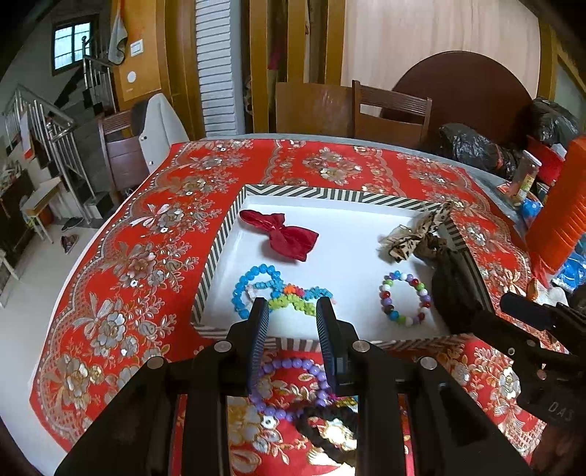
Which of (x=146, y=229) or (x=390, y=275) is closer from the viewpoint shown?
(x=390, y=275)

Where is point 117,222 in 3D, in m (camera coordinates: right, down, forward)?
(-0.333, -0.044, 0.329)

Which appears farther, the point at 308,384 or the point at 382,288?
the point at 382,288

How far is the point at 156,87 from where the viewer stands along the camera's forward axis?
2.486 feet

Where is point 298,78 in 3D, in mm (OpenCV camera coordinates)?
(23, -783, 839)

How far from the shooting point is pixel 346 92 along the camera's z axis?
0.808 meters

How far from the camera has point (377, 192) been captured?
0.395 m

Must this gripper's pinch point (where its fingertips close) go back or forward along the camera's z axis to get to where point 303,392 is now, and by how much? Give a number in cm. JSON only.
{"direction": "forward", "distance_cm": 4.0}

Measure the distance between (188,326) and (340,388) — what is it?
19.8 cm

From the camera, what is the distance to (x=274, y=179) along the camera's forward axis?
1.370 feet

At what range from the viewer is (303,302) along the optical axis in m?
0.228

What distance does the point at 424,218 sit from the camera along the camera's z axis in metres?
0.308

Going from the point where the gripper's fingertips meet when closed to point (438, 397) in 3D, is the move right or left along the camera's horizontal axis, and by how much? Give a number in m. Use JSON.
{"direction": "right", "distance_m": 0.044}

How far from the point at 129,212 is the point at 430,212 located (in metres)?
0.551

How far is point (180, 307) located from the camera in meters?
0.225

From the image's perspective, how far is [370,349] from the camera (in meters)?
0.075

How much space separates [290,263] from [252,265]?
4.6 centimetres

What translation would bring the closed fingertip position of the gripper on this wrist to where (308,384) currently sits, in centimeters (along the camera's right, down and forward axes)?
(1.4, 9.0, 4.6)

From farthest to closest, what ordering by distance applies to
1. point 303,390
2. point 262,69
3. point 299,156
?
point 262,69
point 299,156
point 303,390

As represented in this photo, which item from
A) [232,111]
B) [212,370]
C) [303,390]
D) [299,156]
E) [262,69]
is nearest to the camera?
[212,370]

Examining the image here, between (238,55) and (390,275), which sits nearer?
(390,275)

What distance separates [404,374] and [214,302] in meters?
0.205

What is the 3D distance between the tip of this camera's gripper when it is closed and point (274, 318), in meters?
0.100

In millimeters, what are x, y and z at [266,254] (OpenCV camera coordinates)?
(-34, 10, 281)

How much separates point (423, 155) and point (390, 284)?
0.565 metres

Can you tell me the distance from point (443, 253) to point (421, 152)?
1.766ft

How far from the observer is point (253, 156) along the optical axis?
19.45 inches
